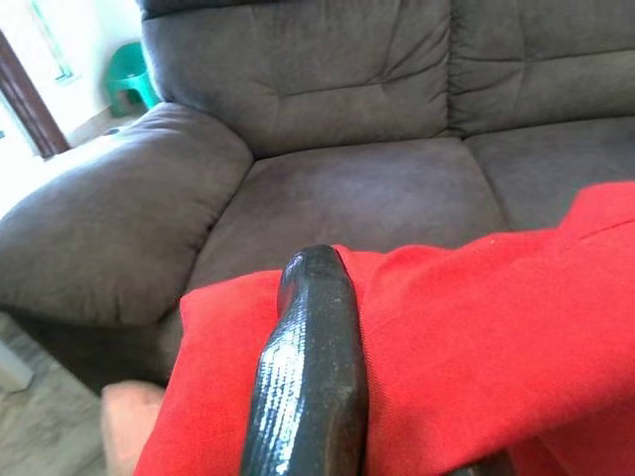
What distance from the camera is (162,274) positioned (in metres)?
0.547

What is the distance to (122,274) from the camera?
1.667 feet

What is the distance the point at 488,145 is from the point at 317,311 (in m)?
0.859

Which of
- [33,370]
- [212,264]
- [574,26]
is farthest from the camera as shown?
[33,370]

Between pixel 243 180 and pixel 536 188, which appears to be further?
pixel 243 180

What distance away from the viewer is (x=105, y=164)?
25.88 inches

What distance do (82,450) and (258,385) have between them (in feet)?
3.604

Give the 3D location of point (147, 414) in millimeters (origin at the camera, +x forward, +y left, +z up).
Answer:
(584, 251, -259)

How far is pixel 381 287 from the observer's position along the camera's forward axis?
78 mm

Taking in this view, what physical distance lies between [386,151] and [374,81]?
15.7 centimetres

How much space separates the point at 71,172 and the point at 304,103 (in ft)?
1.538

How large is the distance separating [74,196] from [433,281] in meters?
0.617

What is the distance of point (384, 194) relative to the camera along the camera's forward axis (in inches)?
26.59

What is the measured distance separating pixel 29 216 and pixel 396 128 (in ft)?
2.244

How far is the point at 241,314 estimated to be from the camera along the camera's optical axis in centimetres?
9.1

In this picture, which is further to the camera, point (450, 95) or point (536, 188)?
point (450, 95)

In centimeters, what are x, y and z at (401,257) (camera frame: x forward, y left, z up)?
(8.9, -1.8, -0.5)

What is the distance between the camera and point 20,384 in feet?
3.495

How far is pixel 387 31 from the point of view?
83.4 cm

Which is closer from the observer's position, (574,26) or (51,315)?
(51,315)

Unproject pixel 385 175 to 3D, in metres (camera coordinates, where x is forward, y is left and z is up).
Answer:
(0.737, -0.119, 0.112)

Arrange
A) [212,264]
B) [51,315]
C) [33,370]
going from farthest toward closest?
[33,370]
[212,264]
[51,315]

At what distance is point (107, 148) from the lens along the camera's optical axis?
73.3 cm
